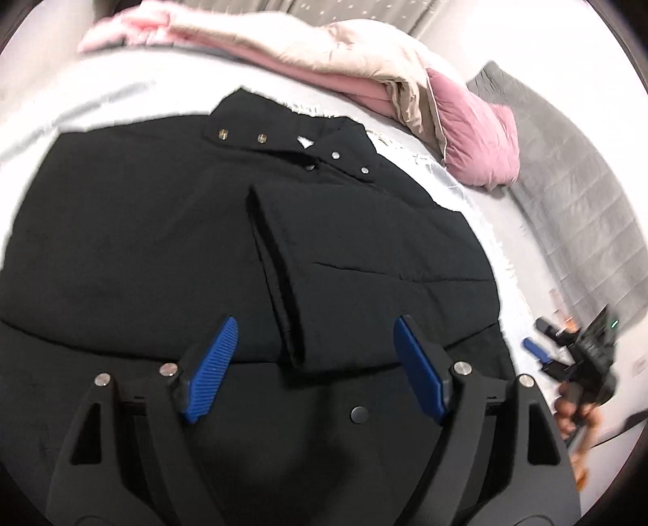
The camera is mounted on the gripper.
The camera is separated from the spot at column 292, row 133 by 297 mm.
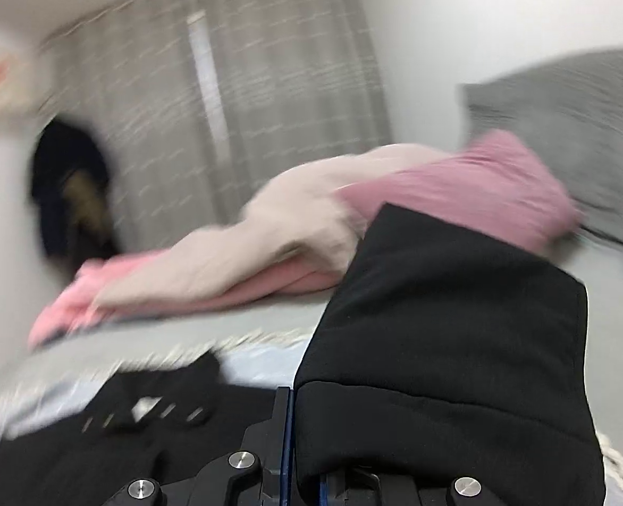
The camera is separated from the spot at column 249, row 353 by 548 mm.
